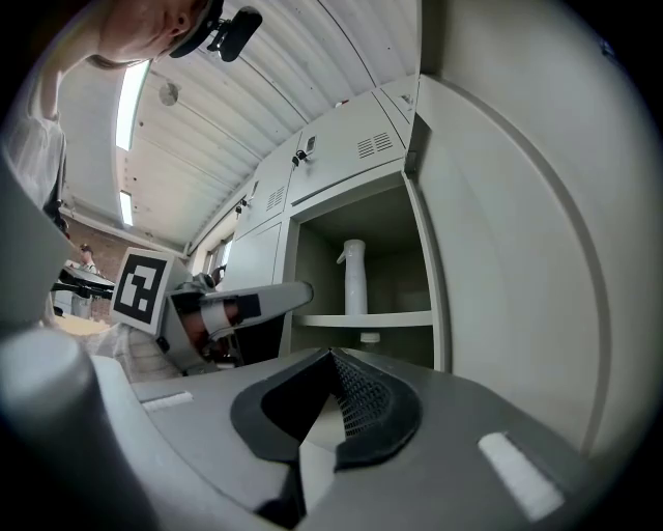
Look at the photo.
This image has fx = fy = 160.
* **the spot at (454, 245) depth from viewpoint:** 5.2 inches
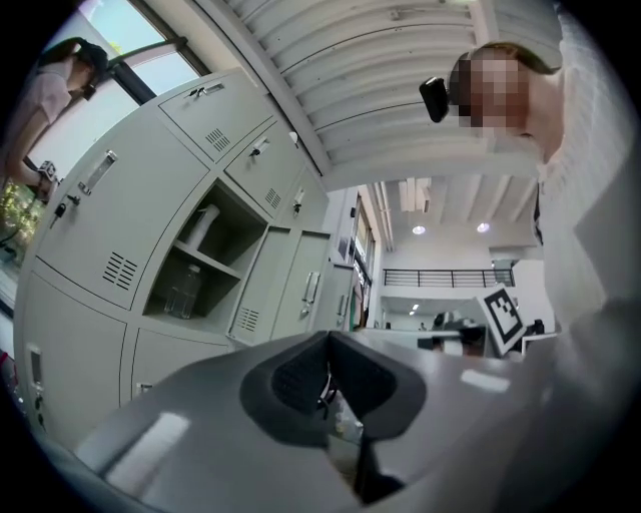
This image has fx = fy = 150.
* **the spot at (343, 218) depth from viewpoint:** 96.8 inches
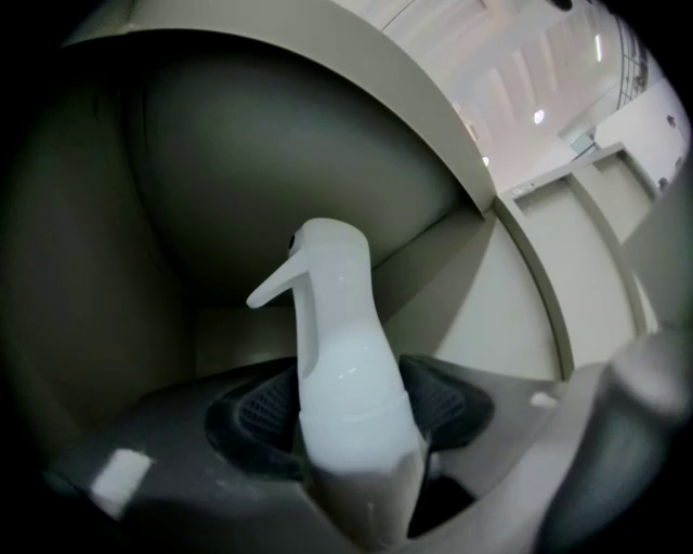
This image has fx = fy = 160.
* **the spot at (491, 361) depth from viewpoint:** 4.8 inches
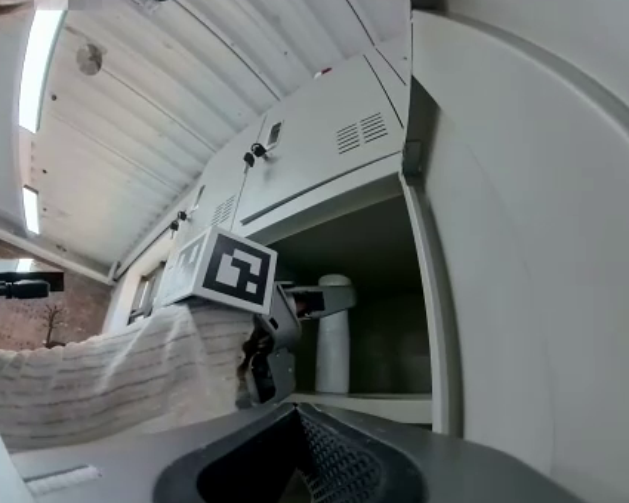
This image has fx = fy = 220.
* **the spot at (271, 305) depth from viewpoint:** 7.2 inches
